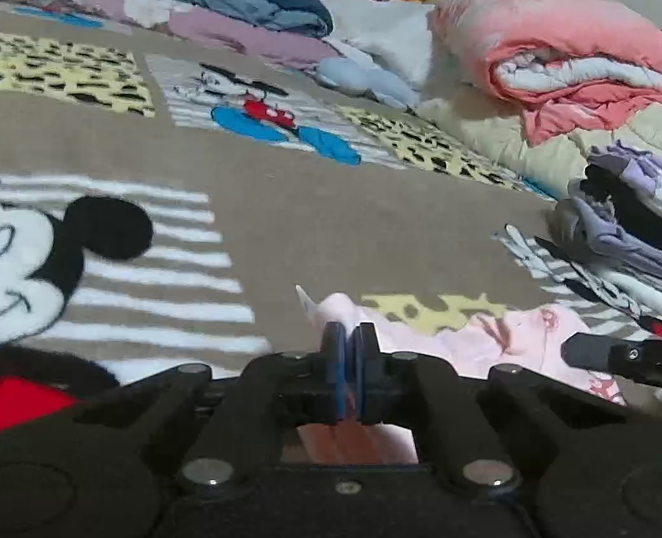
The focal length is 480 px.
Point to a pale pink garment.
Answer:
(525, 335)

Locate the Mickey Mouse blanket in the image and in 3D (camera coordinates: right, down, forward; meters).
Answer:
[283,195], at (-0.038, -0.057, 0.369)

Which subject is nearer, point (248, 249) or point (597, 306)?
point (248, 249)

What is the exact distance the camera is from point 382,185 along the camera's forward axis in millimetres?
487

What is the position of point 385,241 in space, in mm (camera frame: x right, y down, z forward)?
(43, -21, 373)

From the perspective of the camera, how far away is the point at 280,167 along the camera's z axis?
0.42 meters

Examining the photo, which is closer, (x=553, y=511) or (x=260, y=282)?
(x=553, y=511)

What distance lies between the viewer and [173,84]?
0.54 metres

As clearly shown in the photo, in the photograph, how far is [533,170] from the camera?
828mm

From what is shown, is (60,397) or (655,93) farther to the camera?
(655,93)

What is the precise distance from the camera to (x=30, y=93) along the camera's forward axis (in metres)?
0.36

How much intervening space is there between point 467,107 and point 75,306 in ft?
3.03

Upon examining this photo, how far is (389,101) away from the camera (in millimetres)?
983

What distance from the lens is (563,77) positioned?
0.81 meters

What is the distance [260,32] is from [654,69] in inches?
35.75

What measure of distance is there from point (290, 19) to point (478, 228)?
0.81 metres

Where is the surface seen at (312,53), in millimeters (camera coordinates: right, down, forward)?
(-47, -498, 1020)

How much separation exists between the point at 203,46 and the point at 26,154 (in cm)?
69.8

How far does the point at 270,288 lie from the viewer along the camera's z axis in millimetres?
258
